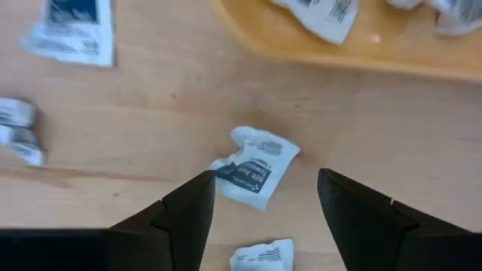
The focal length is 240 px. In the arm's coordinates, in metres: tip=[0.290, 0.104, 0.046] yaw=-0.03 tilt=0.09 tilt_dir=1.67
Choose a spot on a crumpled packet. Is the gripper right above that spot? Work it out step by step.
Crumpled packet: at (254, 165)
Going straight down, the gripper lands at: (260, 146)
Error right in the picture ≈ -0.004 m
Error up in the picture ≈ -0.013 m
Picture right, in the arm's axes = (cos(yaw), sin(yaw)) = (cos(-0.03), sin(-0.03)) = (1.000, -0.030)
Picture up, in the arm's axes = (-sin(yaw), cos(yaw)) = (0.030, 1.000)
Move = error right × picture right + error up × picture up = -0.004 × (1.000, -0.030) + (-0.013) × (0.030, 1.000) = (-0.004, -0.013) m
Goal = tip + move = (0.290, 0.104) + (-0.004, -0.013) = (0.286, 0.091) m
Distance to move = √((-0.004)² + (-0.013)²) = 0.014 m
Lined up (within 0.02 m)? 0.014 < 0.02, so yes
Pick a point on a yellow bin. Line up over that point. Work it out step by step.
Yellow bin: at (286, 44)
Going straight down, the gripper lands at: (260, 146)
Error right in the picture ≈ 0.014 m
Error up in the picture ≈ 0.061 m
Picture right, in the arm's axes = (cos(yaw), sin(yaw)) = (cos(-0.03), sin(-0.03)) = (1.000, -0.030)
Picture up, in the arm's axes = (-sin(yaw), cos(yaw)) = (0.030, 1.000)
Move = error right × picture right + error up × picture up = 0.014 × (1.000, -0.030) + 0.061 × (0.030, 1.000) = (0.016, 0.061) m
Goal = tip + move = (0.290, 0.104) + (0.016, 0.061) = (0.306, 0.165) m
Distance to move = √(0.016² + 0.061²) = 0.063 m
Lined up already (within 0.02 m)? 0.063 ≥ 0.02, so no
